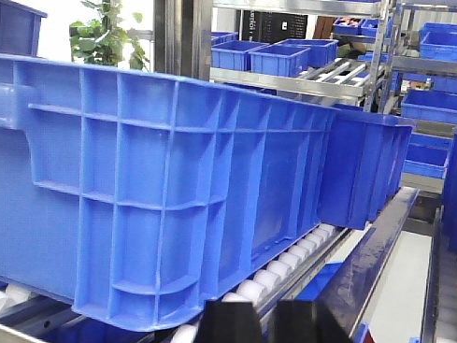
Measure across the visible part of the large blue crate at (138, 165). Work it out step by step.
Physical size ~ 16.3 cm
Opposite edges: (117, 325), (151, 73)
Size in pixels = sqrt((151 - 117)**2 + (325 - 73)**2) = 254 px
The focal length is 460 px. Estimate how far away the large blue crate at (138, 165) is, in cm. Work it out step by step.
Distance from the camera = focal length * physical size / size in pixels = 460 * 16.3 / 254 = 29.5 cm
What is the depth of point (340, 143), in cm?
65.7
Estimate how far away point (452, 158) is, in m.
0.662
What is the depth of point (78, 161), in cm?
30.9
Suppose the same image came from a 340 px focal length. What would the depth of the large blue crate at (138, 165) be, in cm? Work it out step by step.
Distance from the camera = focal length * physical size / size in pixels = 340 * 16.3 / 254 = 21.8 cm
